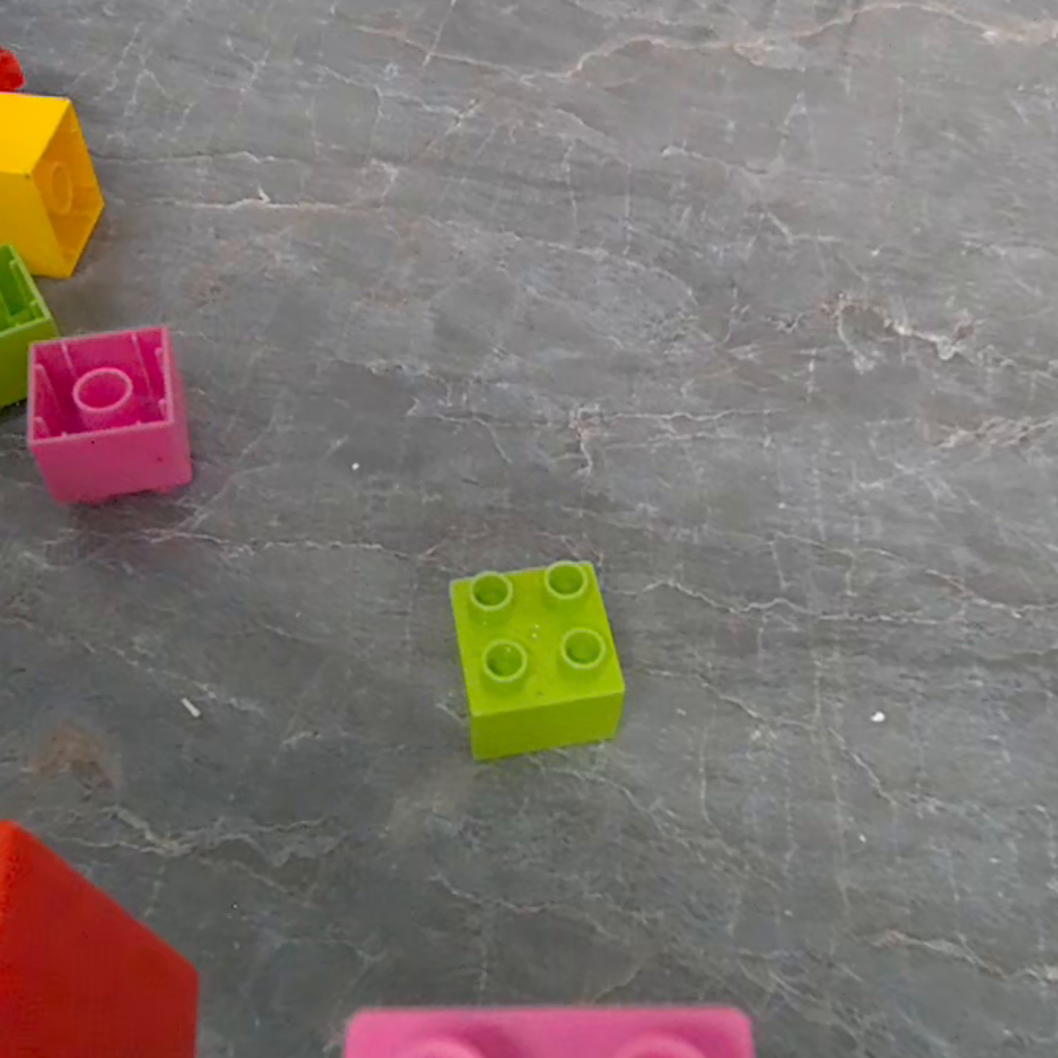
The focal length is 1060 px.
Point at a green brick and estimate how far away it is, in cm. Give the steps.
Location: (536, 639)
Edge pixels: (527, 570), (552, 746)
Size in the image = sqrt((552 - 527)^2 + (746 - 570)^2) = 178 px
Real size ≈ 3.5 cm
Distance from the camera = focal length * real size / size in the image = 1060 * 3.5 / 178 = 20.8 cm
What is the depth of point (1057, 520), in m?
0.268
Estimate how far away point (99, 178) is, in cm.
32.1
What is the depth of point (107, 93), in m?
0.345
